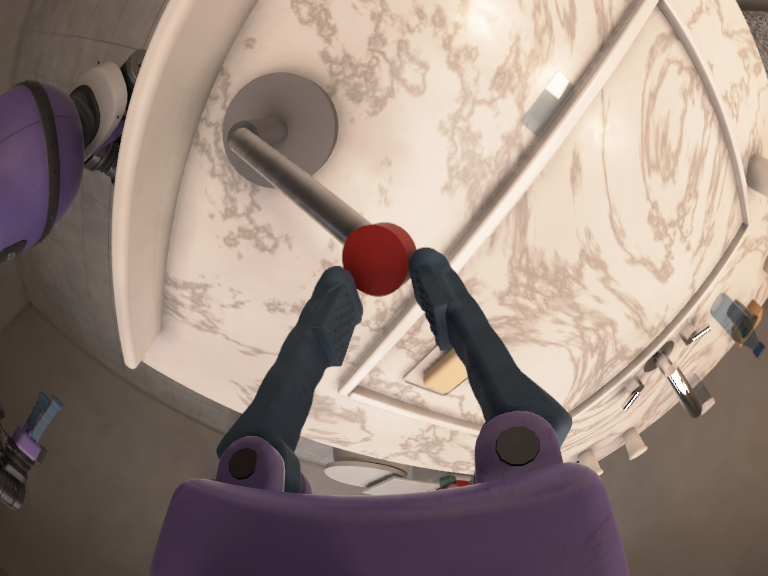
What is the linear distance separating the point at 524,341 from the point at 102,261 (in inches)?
89.87

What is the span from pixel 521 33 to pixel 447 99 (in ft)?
0.354

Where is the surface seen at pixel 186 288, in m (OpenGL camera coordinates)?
(-0.274, -0.001, -0.339)

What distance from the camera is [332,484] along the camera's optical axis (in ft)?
8.359

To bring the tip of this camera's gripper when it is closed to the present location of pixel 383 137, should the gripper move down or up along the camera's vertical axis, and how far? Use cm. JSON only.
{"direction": "up", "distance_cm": 13.7}

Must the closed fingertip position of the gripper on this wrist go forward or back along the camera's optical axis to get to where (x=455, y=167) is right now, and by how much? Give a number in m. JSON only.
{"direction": "forward", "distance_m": 0.122}

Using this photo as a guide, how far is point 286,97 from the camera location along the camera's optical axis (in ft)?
0.666

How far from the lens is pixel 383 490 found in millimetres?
1483

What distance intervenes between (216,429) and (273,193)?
119.09 inches

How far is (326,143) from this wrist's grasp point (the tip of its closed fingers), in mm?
163

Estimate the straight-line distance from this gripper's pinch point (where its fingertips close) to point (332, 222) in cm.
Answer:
4.1

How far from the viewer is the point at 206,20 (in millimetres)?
125

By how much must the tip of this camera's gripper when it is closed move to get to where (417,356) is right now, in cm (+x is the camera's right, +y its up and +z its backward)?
(4.7, -9.8, -26.5)

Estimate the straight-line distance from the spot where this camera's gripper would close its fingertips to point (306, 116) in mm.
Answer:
179

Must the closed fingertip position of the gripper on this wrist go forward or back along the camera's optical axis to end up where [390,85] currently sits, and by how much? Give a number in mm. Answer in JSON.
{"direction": "forward", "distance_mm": 80}

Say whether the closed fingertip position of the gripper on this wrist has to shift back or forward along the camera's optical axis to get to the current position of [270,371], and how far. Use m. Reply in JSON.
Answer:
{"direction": "back", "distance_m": 0.047}

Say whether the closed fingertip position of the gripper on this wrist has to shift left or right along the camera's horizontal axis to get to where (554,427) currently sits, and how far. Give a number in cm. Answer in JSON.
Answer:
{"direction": "right", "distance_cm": 3.7}

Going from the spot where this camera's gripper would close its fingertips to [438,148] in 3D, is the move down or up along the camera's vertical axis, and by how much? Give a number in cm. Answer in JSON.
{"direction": "up", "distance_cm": 13.0}

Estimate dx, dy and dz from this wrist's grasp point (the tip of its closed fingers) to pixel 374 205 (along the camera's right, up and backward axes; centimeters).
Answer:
(-1.0, 8.1, -14.6)

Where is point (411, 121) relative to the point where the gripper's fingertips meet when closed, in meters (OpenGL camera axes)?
(0.025, 0.150, -0.099)
